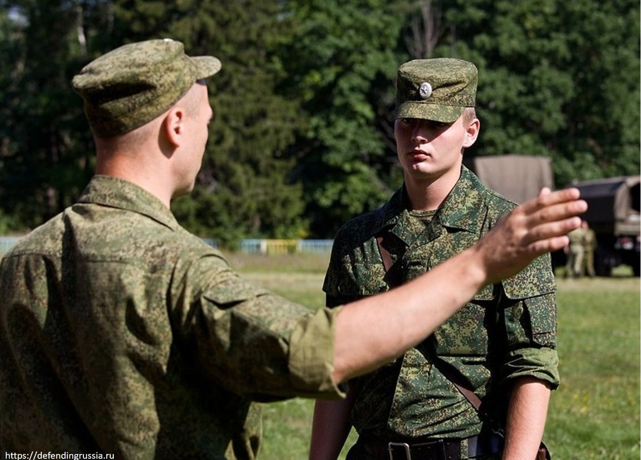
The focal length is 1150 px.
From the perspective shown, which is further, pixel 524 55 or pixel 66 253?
pixel 524 55

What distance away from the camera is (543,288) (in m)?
3.72

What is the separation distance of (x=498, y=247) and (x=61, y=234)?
1064 mm

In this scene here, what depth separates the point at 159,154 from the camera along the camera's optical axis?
108 inches

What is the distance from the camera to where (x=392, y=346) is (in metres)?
2.48

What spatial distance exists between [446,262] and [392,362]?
49.8 inches

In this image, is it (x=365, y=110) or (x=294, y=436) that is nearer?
(x=294, y=436)

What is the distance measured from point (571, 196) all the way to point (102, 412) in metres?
1.17

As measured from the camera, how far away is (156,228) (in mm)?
2709

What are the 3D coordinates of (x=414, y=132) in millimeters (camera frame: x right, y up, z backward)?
(329, 342, -4027)

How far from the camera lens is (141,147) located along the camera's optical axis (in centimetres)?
275

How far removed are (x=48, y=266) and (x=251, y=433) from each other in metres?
0.63

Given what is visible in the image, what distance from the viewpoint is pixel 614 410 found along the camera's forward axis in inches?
426

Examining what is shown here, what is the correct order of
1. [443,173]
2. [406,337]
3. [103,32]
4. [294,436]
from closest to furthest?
[406,337] → [443,173] → [294,436] → [103,32]

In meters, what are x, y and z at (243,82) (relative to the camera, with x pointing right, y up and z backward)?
(-3.63, 7.00, -54.41)

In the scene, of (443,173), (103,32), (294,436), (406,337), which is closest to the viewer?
(406,337)

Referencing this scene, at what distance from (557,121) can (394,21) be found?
379 inches

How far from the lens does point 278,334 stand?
2.46 m

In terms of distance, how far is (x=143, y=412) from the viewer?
2605 millimetres

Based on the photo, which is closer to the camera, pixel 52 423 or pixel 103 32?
pixel 52 423

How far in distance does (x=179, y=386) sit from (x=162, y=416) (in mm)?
82

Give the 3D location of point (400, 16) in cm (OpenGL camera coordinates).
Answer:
(412, 1097, -5916)

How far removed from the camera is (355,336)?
2.47 meters
